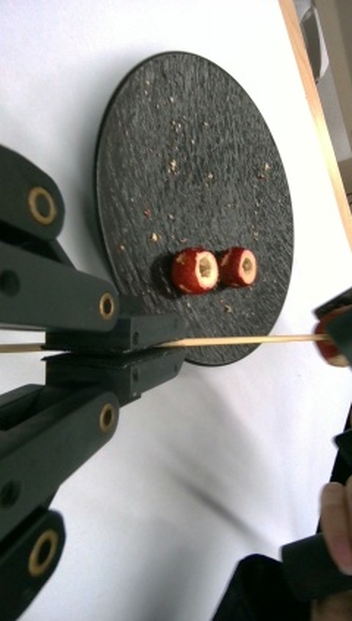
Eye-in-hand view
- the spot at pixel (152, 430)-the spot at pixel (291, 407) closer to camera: spot at pixel (152, 430)
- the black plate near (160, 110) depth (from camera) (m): 0.19
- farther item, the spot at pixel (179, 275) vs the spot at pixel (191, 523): spot at pixel (191, 523)
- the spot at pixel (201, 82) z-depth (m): 0.21
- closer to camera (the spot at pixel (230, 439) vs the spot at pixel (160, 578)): spot at pixel (160, 578)
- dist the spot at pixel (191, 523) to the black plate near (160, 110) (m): 0.29
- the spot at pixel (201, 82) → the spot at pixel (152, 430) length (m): 0.23
